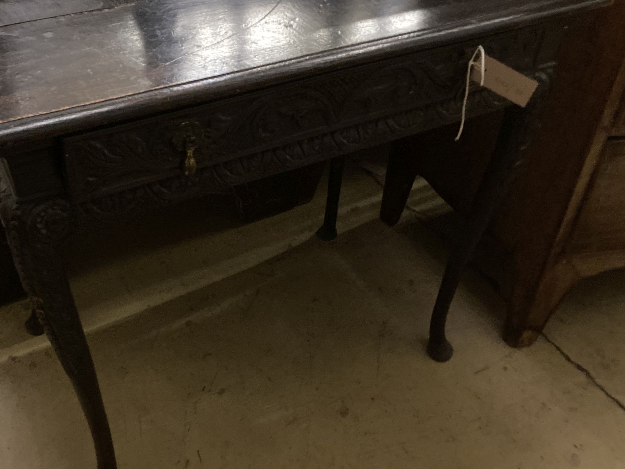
In this picture, how far from the camera is the cabriole leg located at (485, 207)? In cm, please.
I'd say 137.1 cm.

Say the depth of the white string tie. In cm, please.
Roughly 115.6 cm.

Which of pixel (116, 240) and the paper auction tag is the camera farther from?
The more distant is pixel (116, 240).

Which is more close to camera, pixel (542, 403) or pixel (225, 146)?
Pixel (225, 146) is closer to the camera.

